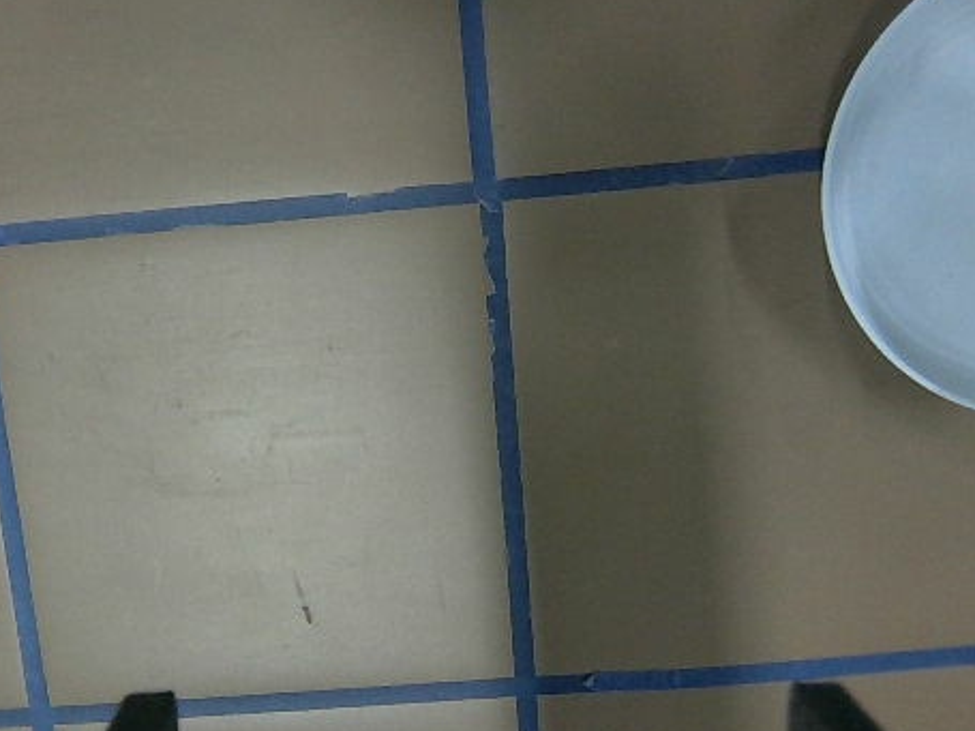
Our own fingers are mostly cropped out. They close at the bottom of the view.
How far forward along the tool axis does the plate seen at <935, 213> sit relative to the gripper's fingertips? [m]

about 0.285 meters

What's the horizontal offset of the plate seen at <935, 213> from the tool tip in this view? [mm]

right 218 millimeters

